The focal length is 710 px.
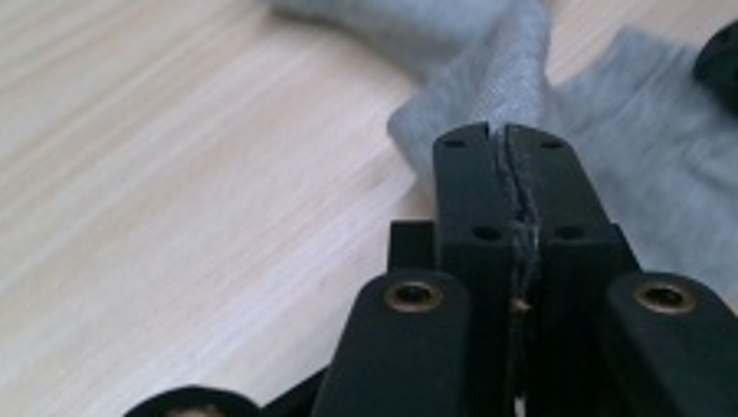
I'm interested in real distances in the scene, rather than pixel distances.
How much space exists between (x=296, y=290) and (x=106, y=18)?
120 millimetres

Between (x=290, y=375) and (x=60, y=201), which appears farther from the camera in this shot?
(x=60, y=201)

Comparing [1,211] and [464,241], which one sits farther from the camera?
[1,211]

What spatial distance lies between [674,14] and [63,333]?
189 millimetres

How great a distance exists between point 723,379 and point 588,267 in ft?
0.066

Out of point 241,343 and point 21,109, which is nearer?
point 241,343

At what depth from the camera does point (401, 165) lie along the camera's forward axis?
19.1cm

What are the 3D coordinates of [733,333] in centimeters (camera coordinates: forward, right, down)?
(6.4, 3.4, 1.2)

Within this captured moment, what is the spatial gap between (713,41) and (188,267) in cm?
14.6

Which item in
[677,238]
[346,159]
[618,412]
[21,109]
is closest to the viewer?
[618,412]

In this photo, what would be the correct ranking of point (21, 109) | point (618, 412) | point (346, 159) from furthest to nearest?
point (21, 109), point (346, 159), point (618, 412)

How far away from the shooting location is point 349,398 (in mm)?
59

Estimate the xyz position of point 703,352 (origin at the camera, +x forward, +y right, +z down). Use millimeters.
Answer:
(62, 30, 13)

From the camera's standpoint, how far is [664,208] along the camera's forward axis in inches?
6.62

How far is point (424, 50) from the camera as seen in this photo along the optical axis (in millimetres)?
193

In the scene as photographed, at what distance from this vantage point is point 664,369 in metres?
0.060

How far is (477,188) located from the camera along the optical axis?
0.088m

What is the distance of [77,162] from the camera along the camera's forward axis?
0.206 m

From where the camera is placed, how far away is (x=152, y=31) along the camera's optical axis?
0.229m

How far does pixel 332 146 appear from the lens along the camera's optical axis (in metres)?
0.198

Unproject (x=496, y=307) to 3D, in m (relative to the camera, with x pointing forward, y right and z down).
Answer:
(0.080, 0.015, 0.011)

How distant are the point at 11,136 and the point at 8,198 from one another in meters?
0.022

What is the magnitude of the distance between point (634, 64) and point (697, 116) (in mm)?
22
